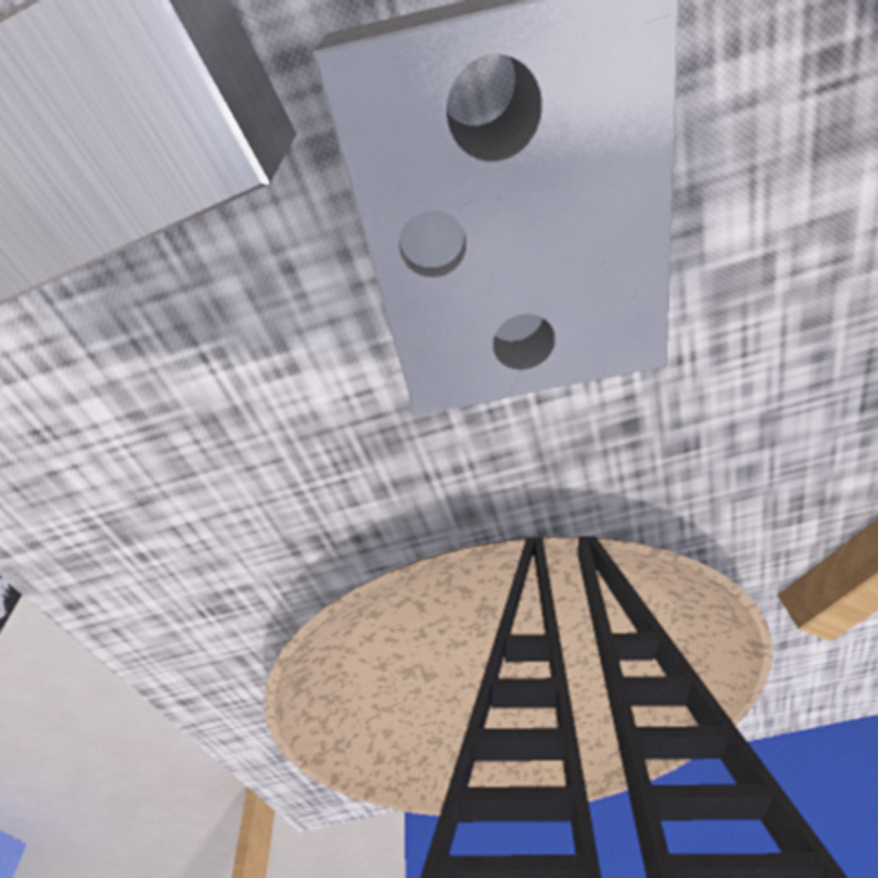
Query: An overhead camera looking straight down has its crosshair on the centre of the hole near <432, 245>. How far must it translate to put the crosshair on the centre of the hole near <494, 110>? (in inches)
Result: 1.0
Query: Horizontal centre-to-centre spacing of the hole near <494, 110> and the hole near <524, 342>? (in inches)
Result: 1.7
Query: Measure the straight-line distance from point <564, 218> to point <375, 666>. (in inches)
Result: 7.5
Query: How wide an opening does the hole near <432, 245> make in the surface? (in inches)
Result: 0.5
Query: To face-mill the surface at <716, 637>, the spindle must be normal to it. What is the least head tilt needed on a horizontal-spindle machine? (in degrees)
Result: 57
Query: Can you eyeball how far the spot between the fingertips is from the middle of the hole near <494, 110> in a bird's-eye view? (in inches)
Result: 2.6
